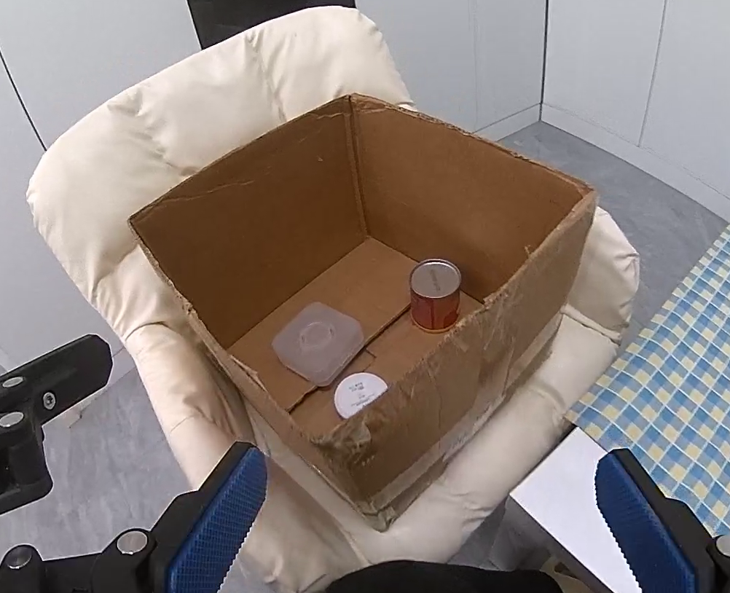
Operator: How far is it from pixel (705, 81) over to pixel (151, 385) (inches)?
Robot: 56.7 in.
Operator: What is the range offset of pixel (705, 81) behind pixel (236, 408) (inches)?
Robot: 17.6 in.
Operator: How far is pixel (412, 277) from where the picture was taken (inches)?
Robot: 18.7 in.
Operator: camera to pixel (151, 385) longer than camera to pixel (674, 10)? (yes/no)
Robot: No.
